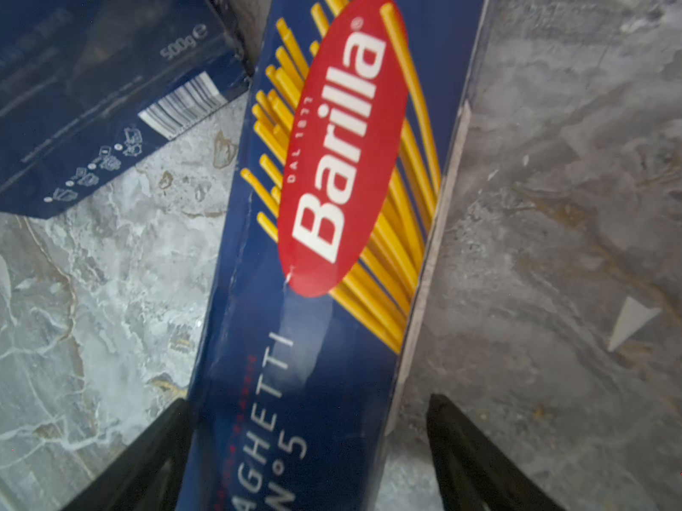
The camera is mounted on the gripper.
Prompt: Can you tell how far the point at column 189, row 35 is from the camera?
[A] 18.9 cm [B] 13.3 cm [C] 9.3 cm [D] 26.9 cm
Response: [C] 9.3 cm

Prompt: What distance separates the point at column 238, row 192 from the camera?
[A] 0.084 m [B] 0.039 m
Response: [A] 0.084 m

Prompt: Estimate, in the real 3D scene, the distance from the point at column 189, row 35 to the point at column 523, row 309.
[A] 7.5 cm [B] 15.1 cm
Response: [B] 15.1 cm

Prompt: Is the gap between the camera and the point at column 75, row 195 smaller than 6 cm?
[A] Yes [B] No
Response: [B] No

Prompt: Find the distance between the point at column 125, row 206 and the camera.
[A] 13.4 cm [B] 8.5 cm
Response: [A] 13.4 cm

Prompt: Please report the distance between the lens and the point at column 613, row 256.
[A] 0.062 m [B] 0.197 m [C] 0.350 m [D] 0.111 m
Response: [D] 0.111 m

